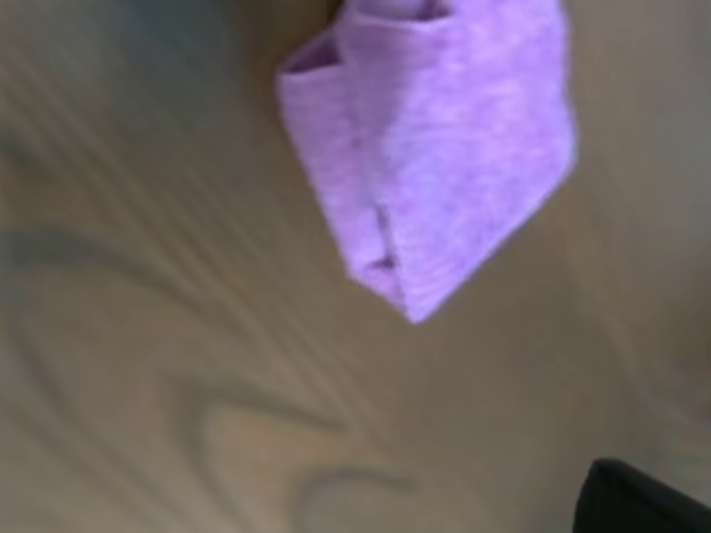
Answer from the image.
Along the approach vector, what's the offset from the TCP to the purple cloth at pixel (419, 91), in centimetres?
20.2 centimetres
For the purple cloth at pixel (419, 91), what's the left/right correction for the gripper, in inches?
2.5 inches right
